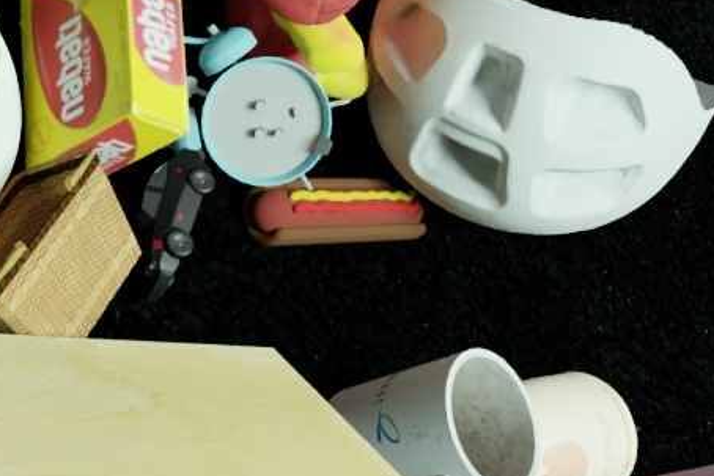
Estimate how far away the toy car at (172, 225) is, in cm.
79.1
